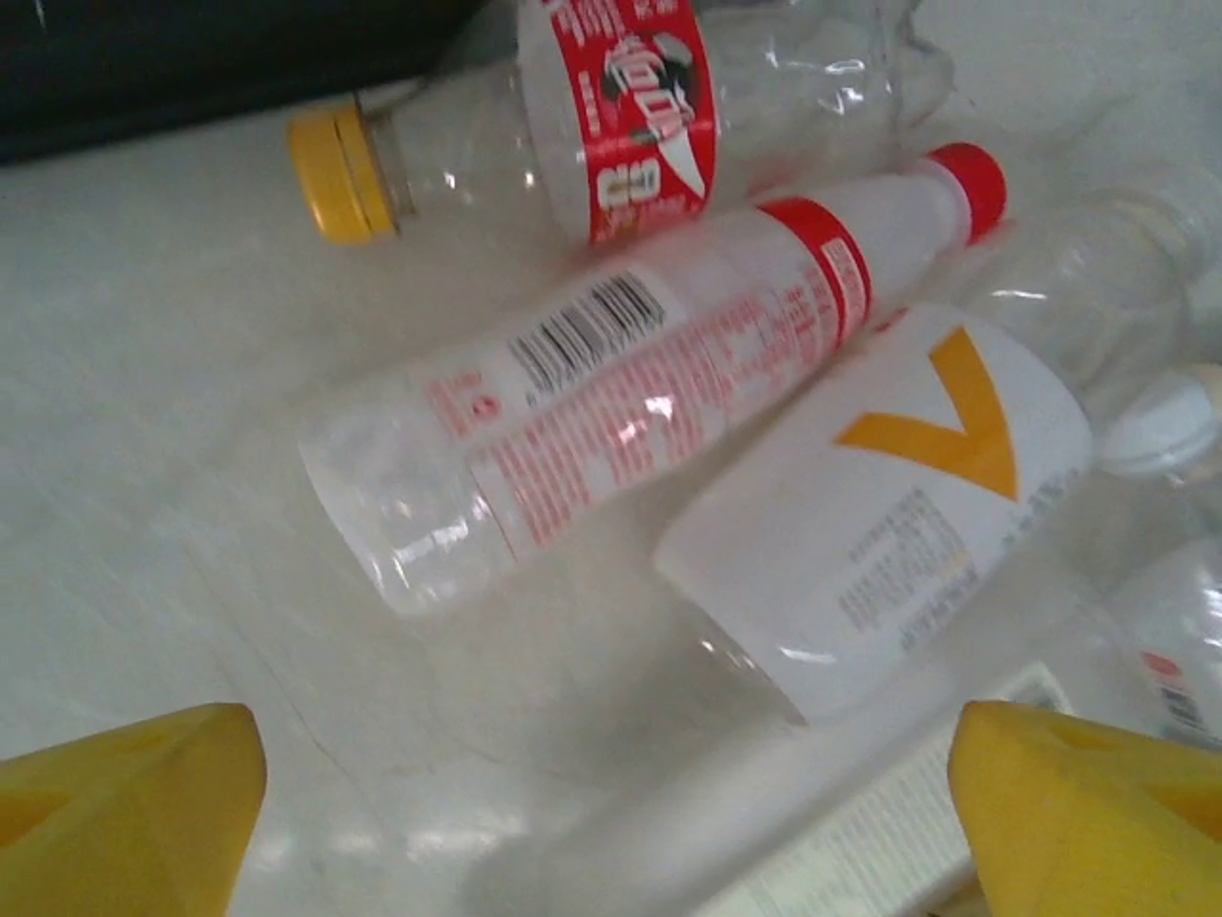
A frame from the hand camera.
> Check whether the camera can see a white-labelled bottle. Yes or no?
Yes.
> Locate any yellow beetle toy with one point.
I don't see any yellow beetle toy in this image.
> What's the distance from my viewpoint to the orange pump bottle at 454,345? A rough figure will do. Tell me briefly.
I can't see the orange pump bottle here.
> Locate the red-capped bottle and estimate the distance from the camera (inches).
631,373, 7 inches
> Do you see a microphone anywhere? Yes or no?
No.
